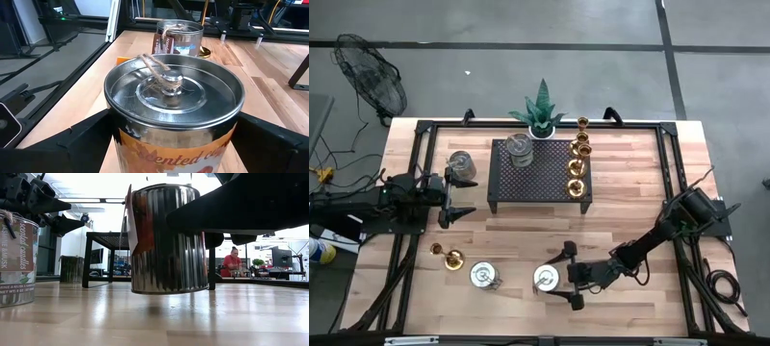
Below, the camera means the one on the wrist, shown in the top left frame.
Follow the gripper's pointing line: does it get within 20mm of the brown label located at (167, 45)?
no
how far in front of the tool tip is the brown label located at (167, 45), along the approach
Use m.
Something like 0.137m.
